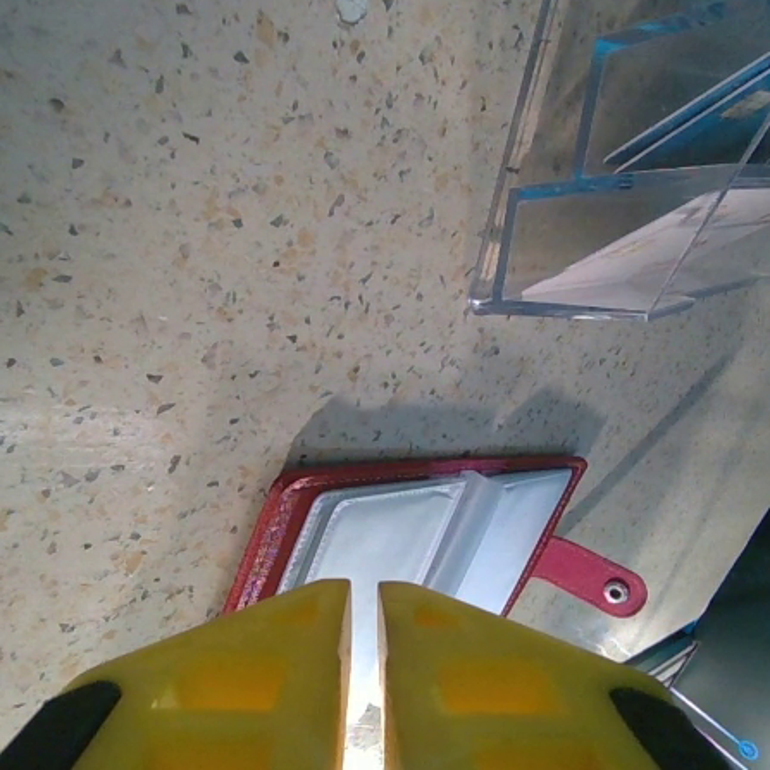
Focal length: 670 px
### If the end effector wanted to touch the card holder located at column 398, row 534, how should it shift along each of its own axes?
In the tool frame, the offset from the fingertips to the card holder located at column 398, row 534 is 1.0 cm right, 5.7 cm down and 8.3 cm forward.

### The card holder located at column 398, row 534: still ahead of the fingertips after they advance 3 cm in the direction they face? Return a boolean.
true

